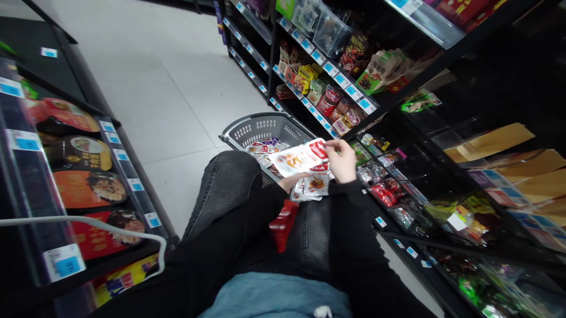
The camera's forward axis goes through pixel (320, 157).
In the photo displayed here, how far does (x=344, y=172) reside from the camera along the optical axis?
25.8 cm

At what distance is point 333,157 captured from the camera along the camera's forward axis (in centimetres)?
27.3

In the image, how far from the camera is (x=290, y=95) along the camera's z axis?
1.10m

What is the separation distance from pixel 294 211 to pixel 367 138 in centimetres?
58.5

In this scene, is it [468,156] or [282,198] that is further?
[468,156]

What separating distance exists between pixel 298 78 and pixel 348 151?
0.72 metres

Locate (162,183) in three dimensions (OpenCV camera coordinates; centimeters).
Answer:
(-85.6, 18.4, 76.8)

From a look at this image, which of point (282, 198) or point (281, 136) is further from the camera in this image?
point (281, 136)

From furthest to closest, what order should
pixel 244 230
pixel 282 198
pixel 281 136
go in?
pixel 281 136 → pixel 282 198 → pixel 244 230

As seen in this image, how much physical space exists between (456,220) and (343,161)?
2.200ft

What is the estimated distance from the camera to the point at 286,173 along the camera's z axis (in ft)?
0.87

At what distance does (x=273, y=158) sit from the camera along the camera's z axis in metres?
0.28

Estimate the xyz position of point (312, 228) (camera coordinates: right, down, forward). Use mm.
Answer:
(-20, 228, 345)

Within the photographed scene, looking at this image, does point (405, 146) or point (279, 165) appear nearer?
point (279, 165)

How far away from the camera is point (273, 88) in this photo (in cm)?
102.0

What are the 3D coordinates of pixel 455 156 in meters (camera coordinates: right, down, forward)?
(0.476, -0.007, 0.503)

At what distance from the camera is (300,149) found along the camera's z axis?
299mm

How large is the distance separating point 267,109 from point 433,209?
1457 mm

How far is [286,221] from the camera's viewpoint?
17.69 inches

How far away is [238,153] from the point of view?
15.25 inches

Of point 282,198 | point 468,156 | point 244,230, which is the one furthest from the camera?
point 468,156

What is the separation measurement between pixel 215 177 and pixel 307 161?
0.23 meters

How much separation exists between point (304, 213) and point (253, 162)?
235 mm
